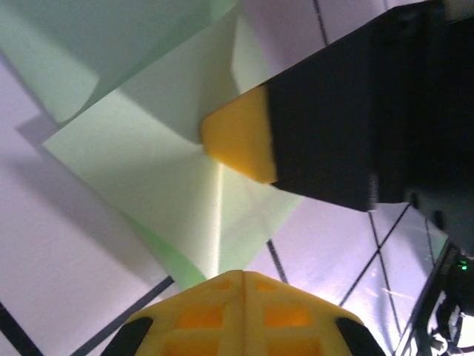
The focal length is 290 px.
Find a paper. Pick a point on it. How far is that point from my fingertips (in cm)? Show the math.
Where the fingertips would meet: at (240, 286), depth: about 9.4 cm
Paper: at (134, 146), depth: about 10.8 cm
Forward = object depth - fingertip depth = 10.8 - 9.4 = 1.4 cm
Right of the fingertips: about -3.9 cm
Down from the fingertips: about -4.6 cm
Total distance = sqrt(forward^2 + right^2 + down^2) = sqrt(1.4^2 + (-3.9)^2 + (-4.6)^2) = 6.2 cm
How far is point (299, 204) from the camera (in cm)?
17.0
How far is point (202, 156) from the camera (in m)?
0.127
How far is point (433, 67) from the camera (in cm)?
8.7
